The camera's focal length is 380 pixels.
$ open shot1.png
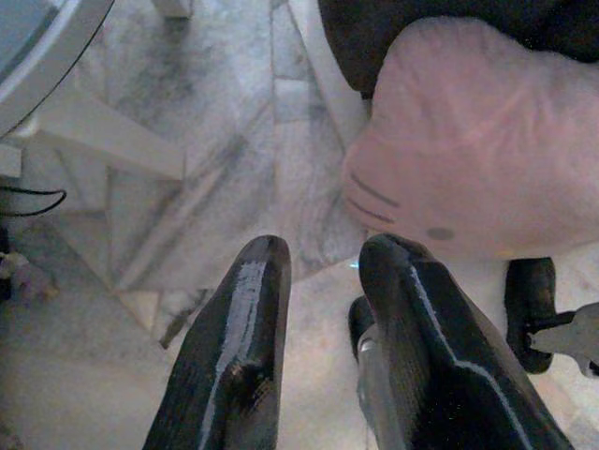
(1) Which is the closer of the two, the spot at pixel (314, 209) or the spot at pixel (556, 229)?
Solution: The spot at pixel (556, 229) is in front.
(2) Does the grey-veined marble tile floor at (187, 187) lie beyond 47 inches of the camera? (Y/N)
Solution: N
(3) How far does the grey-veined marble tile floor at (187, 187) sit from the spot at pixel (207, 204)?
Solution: I'd say 1.8 inches.
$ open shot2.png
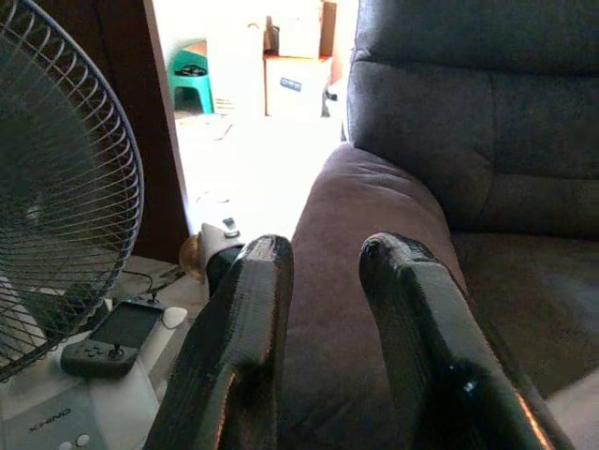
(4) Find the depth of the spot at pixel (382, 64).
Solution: Roughly 28.6 inches.
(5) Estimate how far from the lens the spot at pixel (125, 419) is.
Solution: About 19.0 inches.
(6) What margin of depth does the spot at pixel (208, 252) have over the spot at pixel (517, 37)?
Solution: 14.5 inches, approximately.
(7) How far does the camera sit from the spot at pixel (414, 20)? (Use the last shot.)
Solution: The depth is 26.5 inches.
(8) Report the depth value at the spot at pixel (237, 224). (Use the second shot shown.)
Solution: 42.8 inches or so.
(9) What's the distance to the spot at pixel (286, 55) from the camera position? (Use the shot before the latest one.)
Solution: Looks like 24.8 inches.
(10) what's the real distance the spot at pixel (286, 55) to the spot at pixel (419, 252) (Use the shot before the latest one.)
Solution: Approximately 24.5 inches.
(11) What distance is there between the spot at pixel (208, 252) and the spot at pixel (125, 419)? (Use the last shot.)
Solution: Approximately 22.5 inches.
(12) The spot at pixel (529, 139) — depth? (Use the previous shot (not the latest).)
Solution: 12.2 inches from the camera.
